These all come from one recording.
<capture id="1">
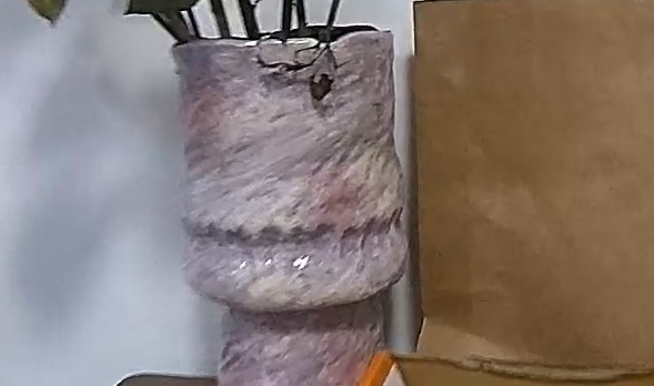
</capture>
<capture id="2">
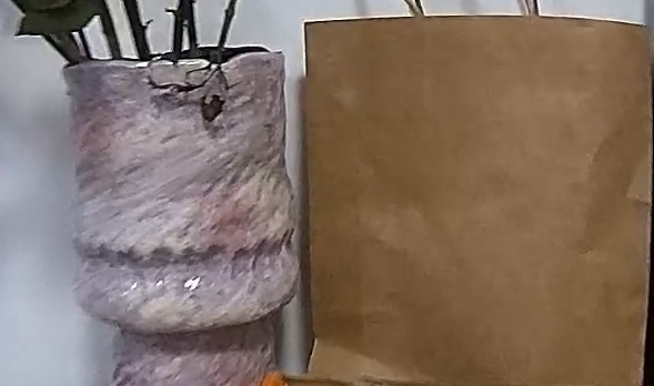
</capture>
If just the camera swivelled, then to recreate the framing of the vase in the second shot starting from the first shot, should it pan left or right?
right
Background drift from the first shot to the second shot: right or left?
left
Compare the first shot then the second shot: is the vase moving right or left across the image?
left
